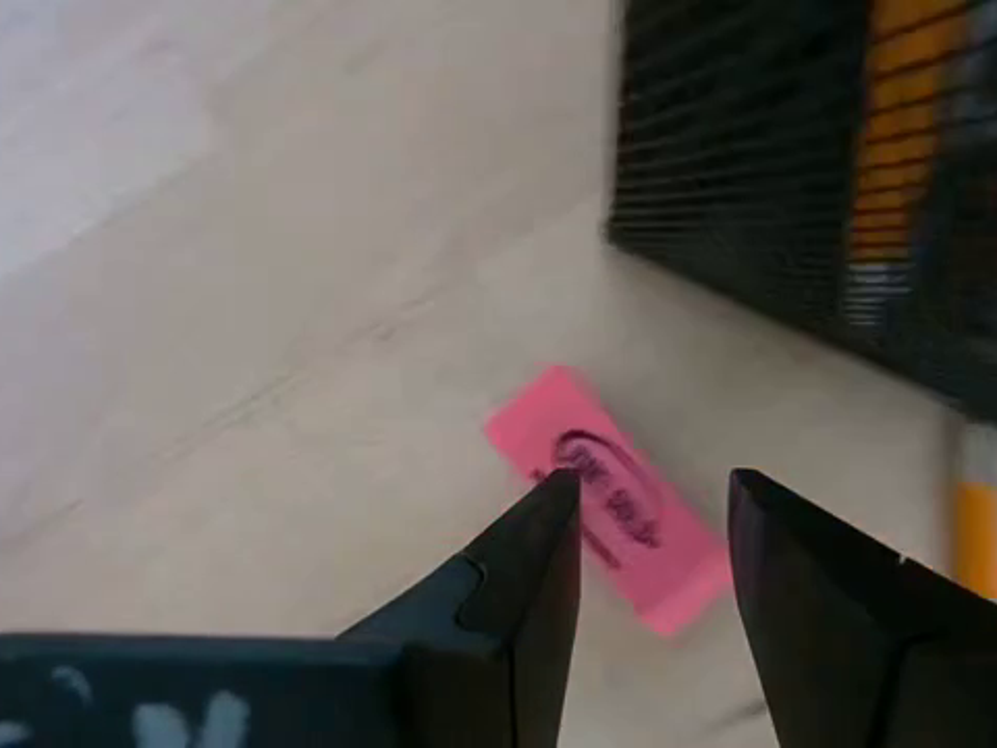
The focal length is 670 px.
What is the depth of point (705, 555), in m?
0.12
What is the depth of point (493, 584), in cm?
6.7
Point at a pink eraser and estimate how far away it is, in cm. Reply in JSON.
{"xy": [653, 543], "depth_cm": 12.4}
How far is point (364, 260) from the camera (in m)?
0.14
